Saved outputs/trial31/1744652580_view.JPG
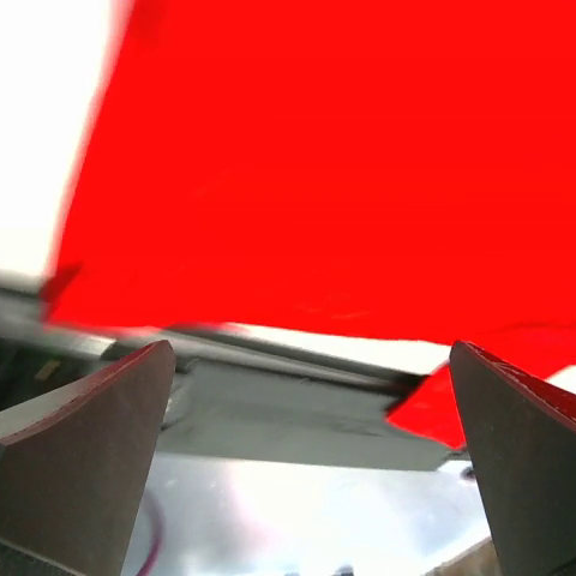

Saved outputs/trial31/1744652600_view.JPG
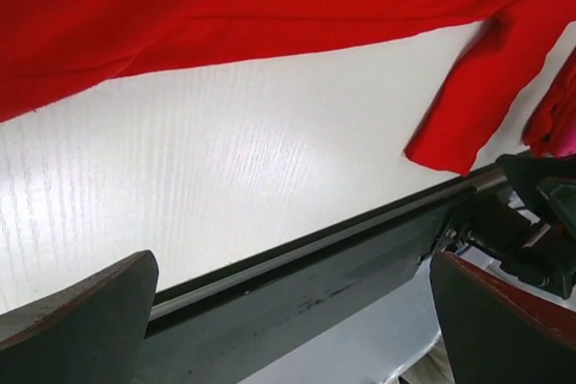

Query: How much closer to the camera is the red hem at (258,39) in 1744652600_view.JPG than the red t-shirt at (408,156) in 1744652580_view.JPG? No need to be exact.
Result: 70 mm.
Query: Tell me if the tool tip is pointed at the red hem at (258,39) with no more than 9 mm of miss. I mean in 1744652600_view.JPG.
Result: Nope.
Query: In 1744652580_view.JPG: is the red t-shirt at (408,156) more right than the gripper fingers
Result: Yep.
